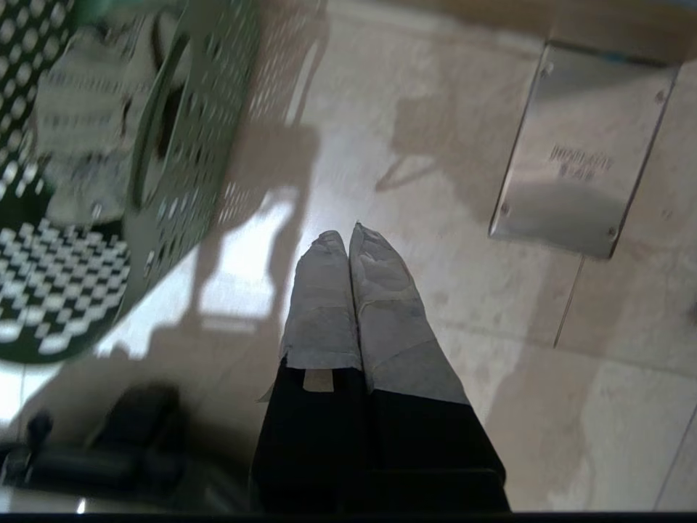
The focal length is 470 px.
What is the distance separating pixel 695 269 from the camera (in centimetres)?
61.3

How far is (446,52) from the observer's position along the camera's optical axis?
564mm

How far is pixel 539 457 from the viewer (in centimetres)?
66.3

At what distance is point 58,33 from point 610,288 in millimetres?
745

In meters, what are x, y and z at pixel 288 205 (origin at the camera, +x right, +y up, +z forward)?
(-0.080, 0.074, 0.599)

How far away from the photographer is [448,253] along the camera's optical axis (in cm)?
61.0

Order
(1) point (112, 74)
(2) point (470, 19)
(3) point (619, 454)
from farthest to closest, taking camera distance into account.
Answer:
(3) point (619, 454) > (2) point (470, 19) > (1) point (112, 74)

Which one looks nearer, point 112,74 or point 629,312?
point 112,74

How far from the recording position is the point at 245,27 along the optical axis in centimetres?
43.1

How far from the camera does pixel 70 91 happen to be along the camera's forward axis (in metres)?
0.467

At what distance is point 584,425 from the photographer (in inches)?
25.71

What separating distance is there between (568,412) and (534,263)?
8.50 inches

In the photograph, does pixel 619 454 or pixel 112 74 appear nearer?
pixel 112 74

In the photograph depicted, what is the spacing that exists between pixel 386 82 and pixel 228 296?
1.126ft

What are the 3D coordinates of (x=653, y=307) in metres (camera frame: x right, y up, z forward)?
(0.388, -0.059, 0.622)

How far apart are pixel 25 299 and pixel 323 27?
0.445 metres

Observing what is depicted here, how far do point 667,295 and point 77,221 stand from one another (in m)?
0.739

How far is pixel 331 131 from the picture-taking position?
0.582 m

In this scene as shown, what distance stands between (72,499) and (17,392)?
1.142ft

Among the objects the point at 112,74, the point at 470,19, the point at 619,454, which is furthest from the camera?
the point at 619,454

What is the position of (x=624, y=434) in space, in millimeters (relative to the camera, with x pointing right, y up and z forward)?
(373, -234, 655)

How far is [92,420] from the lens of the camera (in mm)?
648
